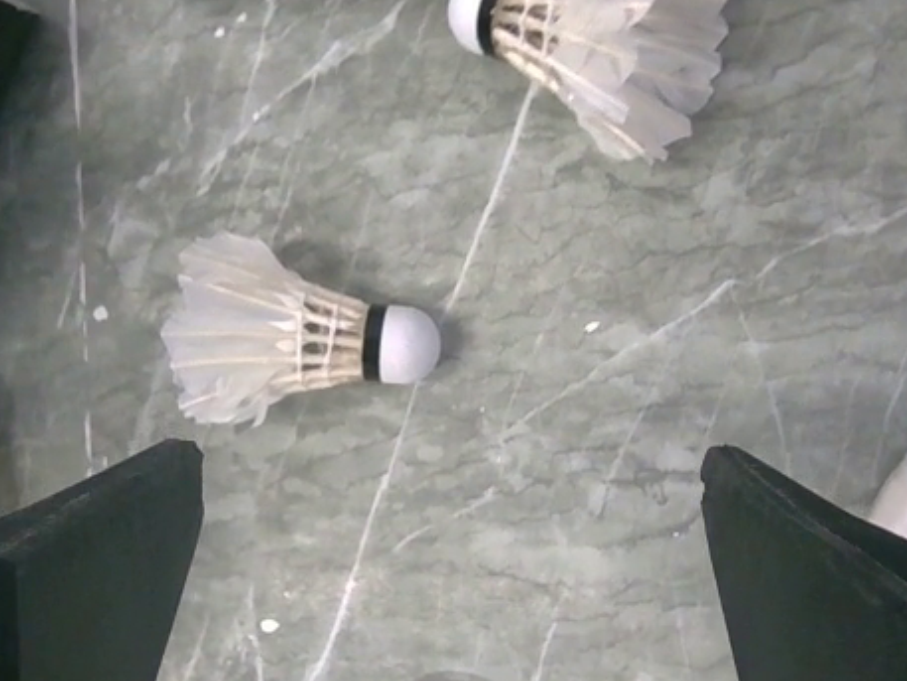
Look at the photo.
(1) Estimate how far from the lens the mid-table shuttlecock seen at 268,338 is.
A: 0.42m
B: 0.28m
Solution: B
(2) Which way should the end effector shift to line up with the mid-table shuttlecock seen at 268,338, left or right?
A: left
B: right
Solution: A
